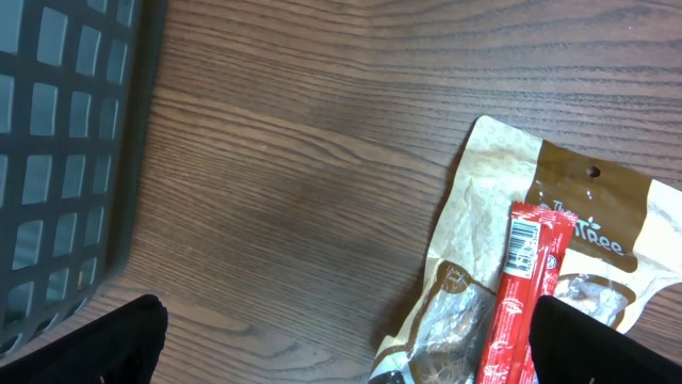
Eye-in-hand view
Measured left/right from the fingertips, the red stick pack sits one hundred sixteen millimetres to the right.
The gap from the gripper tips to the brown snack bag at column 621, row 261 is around two hundred one millimetres.
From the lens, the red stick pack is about two hundred millimetres away.
